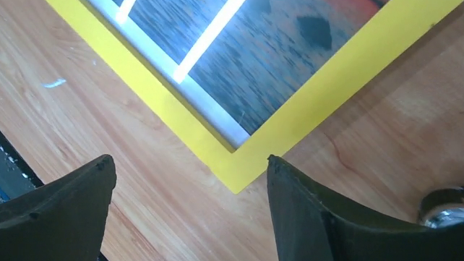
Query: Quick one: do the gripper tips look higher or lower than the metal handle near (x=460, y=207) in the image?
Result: Higher
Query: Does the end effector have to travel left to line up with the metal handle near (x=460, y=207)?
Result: No
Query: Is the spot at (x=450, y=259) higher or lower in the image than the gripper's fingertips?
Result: Lower
